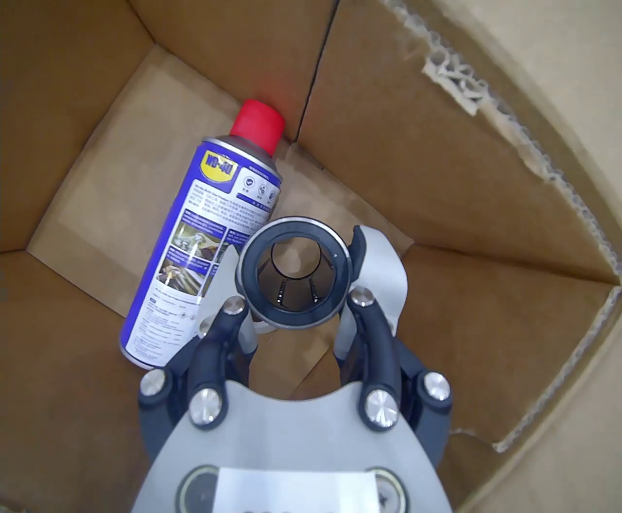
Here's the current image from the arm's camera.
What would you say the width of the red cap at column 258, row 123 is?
32 mm.

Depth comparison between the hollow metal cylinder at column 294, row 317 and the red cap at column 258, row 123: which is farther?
The red cap.

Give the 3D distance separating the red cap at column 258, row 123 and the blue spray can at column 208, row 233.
80 mm.

